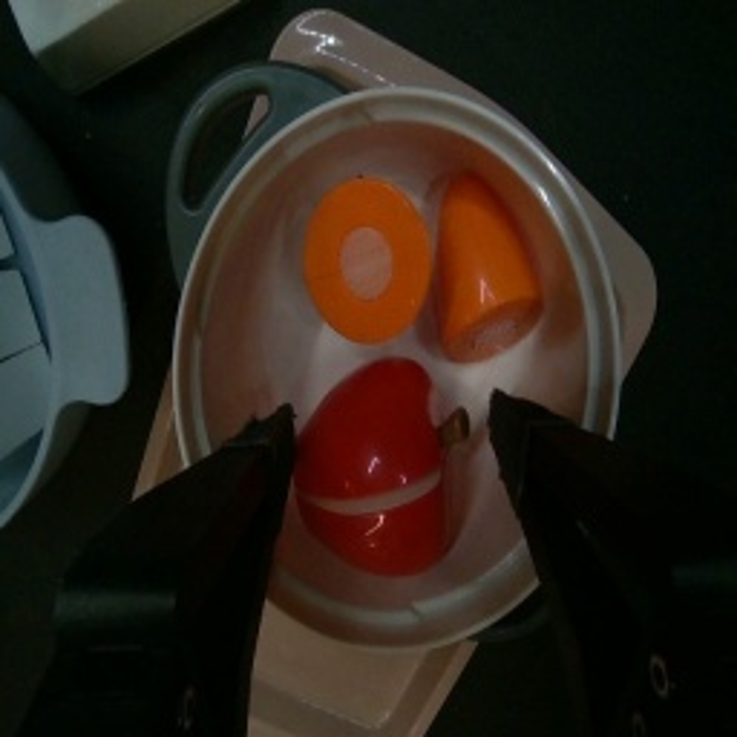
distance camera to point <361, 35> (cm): 14.3
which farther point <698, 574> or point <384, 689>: point <384, 689>
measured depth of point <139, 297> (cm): 17.1
